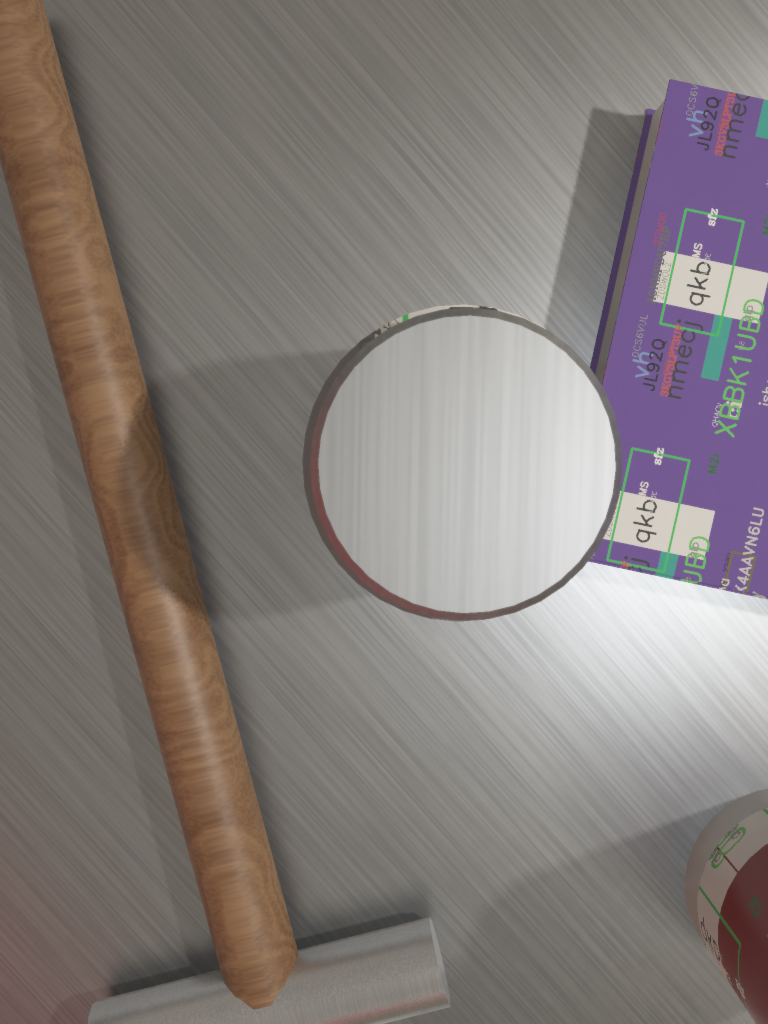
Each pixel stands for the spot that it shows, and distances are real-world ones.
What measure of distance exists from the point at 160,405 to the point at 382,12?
0.14 meters

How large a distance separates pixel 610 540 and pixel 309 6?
0.622ft

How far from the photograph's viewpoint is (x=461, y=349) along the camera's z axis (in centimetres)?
24.2

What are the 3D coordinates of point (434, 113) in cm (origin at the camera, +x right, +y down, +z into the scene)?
(1.6, -12.5, 34.6)

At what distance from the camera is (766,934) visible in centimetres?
29.1

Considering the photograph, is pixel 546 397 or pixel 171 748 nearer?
pixel 546 397

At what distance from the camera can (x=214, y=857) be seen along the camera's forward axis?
0.33m

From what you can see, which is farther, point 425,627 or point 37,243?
point 425,627

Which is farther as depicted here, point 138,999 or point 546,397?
point 138,999

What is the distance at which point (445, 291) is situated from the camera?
349 millimetres

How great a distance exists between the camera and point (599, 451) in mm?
243

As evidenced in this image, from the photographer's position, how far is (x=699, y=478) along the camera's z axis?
1.063 feet

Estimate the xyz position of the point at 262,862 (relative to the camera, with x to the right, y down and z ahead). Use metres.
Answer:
(-0.037, 0.108, 0.339)

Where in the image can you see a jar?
(462, 463)

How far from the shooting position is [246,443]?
0.35 m

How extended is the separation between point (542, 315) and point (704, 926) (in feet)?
0.64

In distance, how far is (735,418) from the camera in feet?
1.06

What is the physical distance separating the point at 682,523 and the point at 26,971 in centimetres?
25.5
